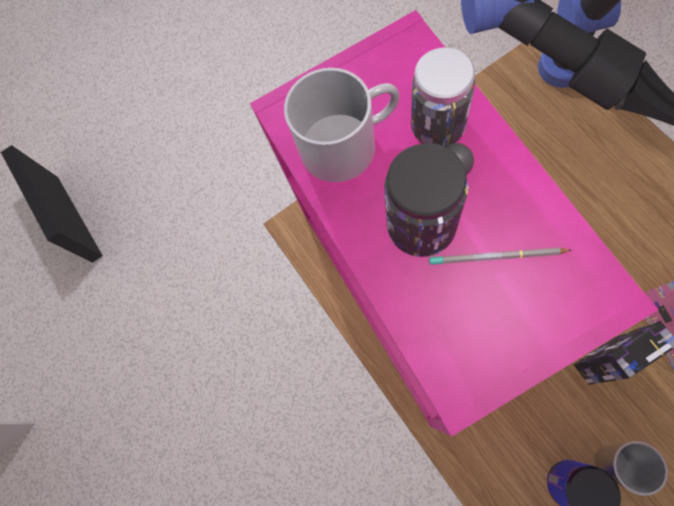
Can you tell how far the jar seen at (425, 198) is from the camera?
457 millimetres
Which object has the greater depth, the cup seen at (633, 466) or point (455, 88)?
The cup seen at (633, 466)
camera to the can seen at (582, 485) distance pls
736 millimetres
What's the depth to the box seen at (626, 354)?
727 millimetres
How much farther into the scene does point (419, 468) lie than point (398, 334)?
1136 millimetres
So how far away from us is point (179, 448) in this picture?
1792 millimetres
